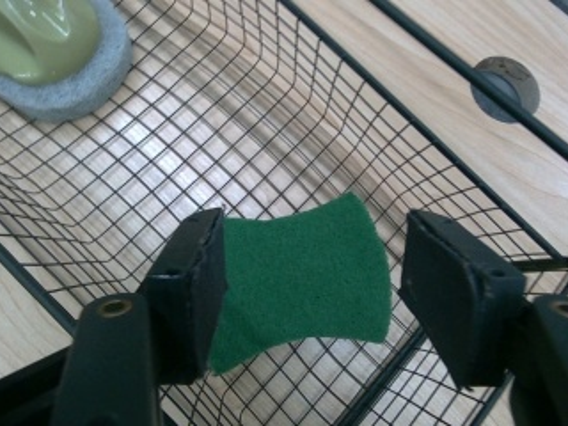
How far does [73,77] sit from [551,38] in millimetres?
310

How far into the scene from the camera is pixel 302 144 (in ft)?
0.76

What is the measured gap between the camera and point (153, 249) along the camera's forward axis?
206 mm

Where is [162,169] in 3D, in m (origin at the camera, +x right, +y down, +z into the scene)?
(-0.068, -0.025, 0.217)

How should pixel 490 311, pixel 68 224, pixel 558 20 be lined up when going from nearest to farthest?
pixel 490 311 < pixel 68 224 < pixel 558 20

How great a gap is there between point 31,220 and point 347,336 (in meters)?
0.17

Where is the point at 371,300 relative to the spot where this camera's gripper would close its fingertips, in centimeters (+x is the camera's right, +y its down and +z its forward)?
(3.4, 3.6, 7.4)

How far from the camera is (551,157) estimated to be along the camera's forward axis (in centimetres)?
24.7

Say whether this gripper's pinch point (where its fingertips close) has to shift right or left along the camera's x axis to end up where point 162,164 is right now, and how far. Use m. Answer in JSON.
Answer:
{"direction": "left", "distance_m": 0.077}

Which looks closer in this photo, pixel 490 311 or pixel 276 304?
pixel 490 311

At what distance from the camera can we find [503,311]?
0.226ft

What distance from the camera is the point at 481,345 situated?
0.229 ft

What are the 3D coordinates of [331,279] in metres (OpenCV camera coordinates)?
(0.023, 0.032, 0.187)

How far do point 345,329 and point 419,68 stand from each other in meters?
0.17

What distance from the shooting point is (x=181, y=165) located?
0.22m

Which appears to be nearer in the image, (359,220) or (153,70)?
(359,220)

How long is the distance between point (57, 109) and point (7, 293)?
0.10 metres

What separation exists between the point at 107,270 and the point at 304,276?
103mm

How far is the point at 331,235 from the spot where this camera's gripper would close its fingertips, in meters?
0.08

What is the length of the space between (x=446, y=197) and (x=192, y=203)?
5.87 inches

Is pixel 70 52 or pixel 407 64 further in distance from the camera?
pixel 407 64

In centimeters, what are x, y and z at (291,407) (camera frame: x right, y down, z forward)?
(0.4, 9.9, 19.7)

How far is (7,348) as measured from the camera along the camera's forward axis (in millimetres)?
189

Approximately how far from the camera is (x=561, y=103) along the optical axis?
0.26 metres

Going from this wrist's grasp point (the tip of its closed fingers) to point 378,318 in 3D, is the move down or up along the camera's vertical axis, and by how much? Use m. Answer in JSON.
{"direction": "down", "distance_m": 0.044}

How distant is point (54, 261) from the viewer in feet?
0.66

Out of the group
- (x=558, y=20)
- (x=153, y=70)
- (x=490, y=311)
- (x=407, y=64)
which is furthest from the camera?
(x=558, y=20)
